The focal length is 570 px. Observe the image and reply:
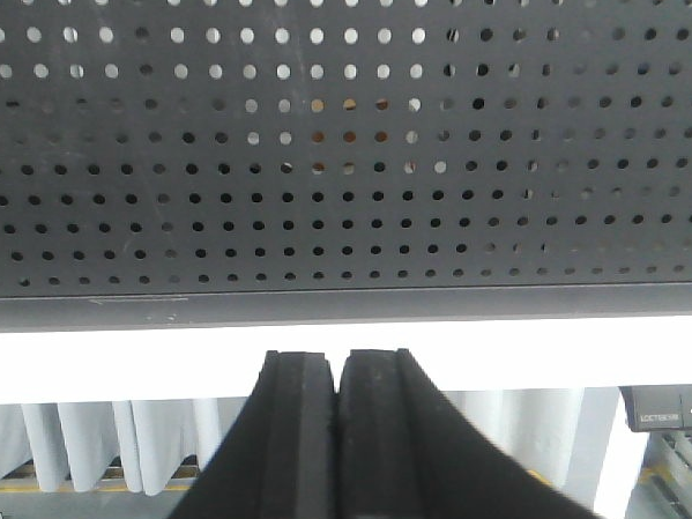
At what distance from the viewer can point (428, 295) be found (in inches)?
13.16

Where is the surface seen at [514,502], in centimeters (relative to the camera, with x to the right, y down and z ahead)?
(1.9, 2.7, 6.7)

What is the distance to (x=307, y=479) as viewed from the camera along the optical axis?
0.248 feet

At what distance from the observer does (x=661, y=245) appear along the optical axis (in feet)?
1.08

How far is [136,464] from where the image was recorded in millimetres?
1229

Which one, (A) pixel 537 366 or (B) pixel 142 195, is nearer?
(B) pixel 142 195

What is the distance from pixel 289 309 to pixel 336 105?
121 mm

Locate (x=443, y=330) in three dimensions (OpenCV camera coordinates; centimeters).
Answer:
(5.7, 4.1, 33.9)

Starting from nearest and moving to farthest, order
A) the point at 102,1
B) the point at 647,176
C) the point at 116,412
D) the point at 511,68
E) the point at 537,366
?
1. the point at 102,1
2. the point at 511,68
3. the point at 647,176
4. the point at 537,366
5. the point at 116,412

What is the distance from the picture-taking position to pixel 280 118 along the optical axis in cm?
28.0

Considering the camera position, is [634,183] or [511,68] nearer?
[511,68]

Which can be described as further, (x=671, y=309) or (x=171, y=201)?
(x=671, y=309)

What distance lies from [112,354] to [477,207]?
216 millimetres

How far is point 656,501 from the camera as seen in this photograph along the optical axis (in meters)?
1.29

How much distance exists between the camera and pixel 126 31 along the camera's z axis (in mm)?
258

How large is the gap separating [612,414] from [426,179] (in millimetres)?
546

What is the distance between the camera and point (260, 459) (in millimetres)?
80

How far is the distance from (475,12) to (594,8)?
5.6cm

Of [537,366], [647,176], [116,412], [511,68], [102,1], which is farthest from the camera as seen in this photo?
[116,412]

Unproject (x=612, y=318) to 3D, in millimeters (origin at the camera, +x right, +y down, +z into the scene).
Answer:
(159, 35, 349)

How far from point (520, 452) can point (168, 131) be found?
958 mm

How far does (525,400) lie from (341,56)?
93.1cm

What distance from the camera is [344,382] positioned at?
98 millimetres
